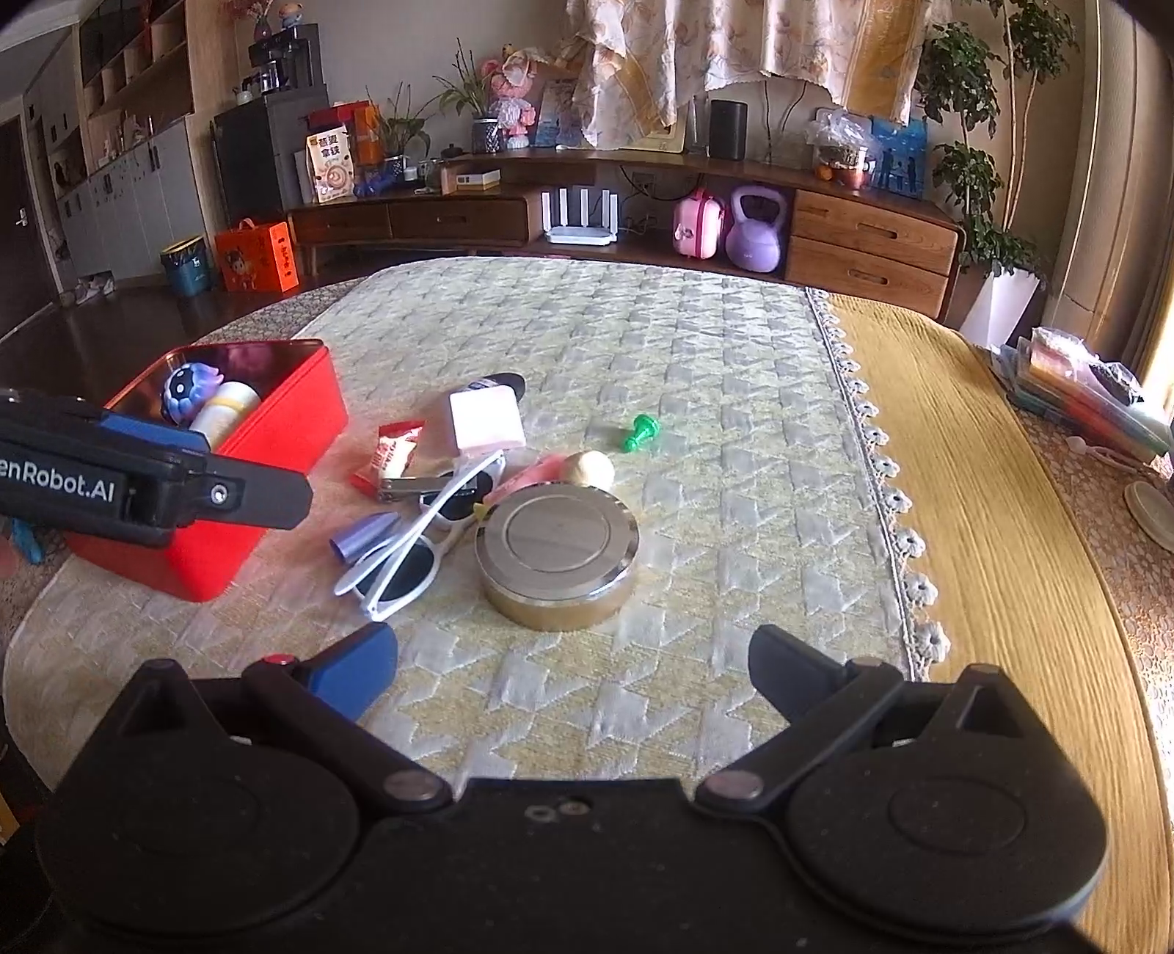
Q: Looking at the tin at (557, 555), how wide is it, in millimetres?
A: Around 72mm across.
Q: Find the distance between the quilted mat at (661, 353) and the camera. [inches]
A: Approximately 16.8in.
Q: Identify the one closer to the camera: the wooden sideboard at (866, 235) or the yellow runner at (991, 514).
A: Looks like the yellow runner.
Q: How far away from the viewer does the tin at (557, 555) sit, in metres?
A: I'd say 0.238m.
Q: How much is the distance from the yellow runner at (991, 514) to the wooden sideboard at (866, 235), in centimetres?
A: Approximately 134.9cm.
